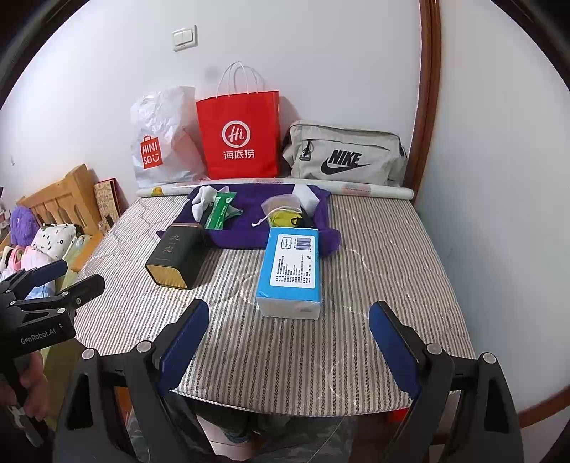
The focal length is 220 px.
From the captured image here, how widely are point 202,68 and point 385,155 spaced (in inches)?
25.29

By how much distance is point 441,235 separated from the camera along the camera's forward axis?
0.59 metres

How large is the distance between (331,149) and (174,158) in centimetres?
46.1

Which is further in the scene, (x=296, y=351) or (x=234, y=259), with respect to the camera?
(x=234, y=259)

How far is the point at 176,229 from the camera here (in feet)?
1.31

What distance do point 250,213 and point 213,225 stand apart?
0.335 ft

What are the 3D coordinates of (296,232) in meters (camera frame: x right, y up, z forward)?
(0.011, 0.018, 0.394)

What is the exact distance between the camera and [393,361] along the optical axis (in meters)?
0.08

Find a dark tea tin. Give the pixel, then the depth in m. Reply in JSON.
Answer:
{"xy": [176, 255], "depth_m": 0.346}

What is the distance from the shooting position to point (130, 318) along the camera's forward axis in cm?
31.2

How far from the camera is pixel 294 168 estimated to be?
62.2cm

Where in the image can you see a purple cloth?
[249, 228]

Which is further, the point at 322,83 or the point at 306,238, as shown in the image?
the point at 322,83

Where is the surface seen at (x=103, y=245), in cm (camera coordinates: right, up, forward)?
(-52.8, -0.8, 45.6)

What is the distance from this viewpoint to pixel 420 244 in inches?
18.12

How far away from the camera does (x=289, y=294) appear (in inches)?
11.67

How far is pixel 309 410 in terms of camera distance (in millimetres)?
228

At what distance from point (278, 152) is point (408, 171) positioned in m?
0.50

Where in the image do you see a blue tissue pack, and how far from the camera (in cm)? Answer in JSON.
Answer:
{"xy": [292, 271], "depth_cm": 32.7}

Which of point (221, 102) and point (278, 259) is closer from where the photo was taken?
point (278, 259)
